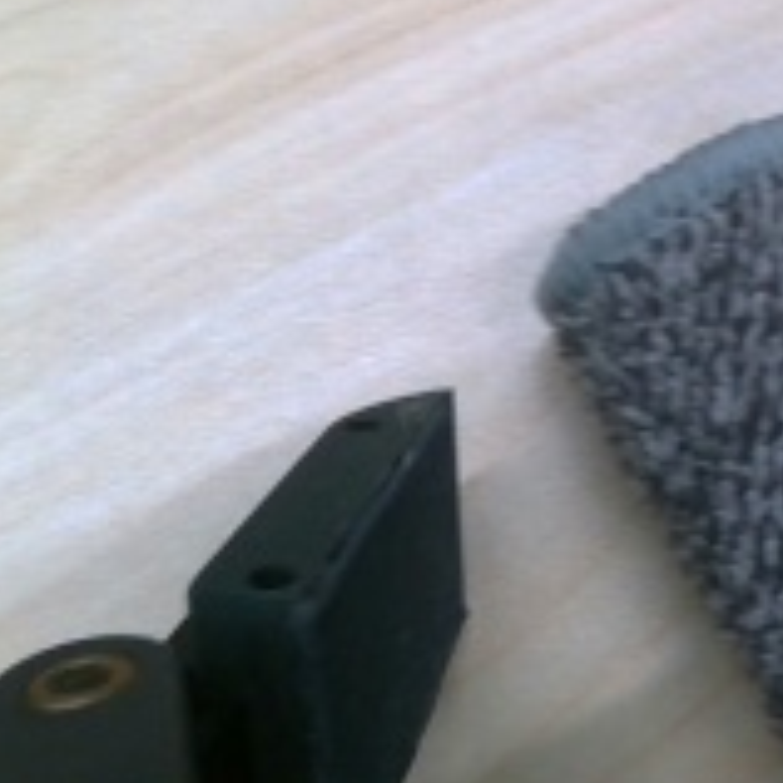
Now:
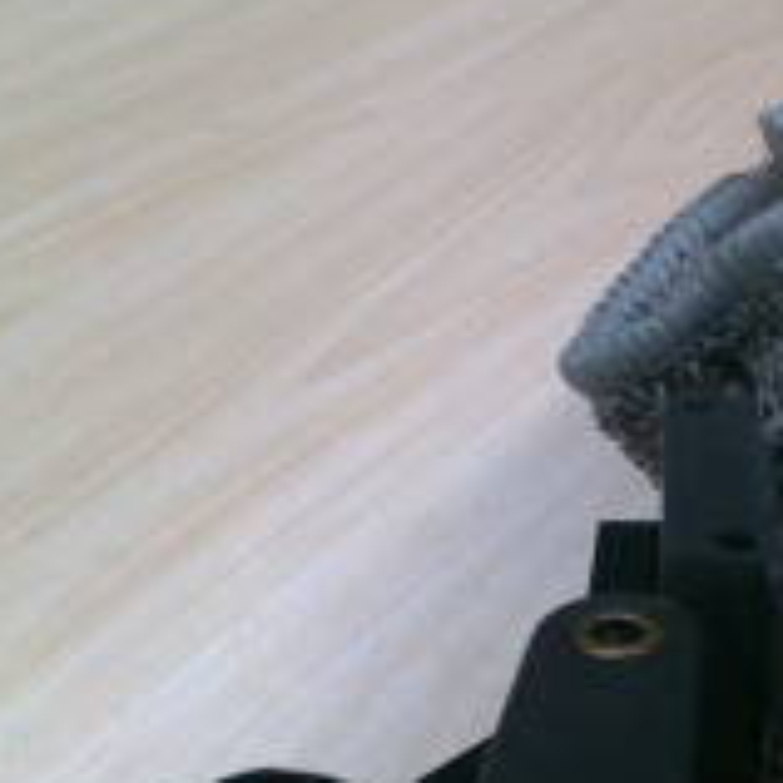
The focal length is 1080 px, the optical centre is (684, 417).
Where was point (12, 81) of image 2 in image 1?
out of view
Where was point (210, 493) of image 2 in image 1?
out of view
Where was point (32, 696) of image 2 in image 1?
[81, 238]
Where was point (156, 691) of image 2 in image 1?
[272, 278]
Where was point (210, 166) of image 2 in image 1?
out of view
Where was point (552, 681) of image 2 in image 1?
on the gripper
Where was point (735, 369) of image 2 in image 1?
moved
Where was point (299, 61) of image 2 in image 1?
out of view
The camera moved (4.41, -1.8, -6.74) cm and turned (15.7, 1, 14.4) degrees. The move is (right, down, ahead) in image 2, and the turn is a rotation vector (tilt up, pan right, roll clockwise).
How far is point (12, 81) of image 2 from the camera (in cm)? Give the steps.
Same point in image 1: out of view, so can't triangulate
Depth ≈ 25.7 cm
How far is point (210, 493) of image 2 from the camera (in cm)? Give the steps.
Same point in image 1: out of view, so can't triangulate
Depth ≈ 19.9 cm
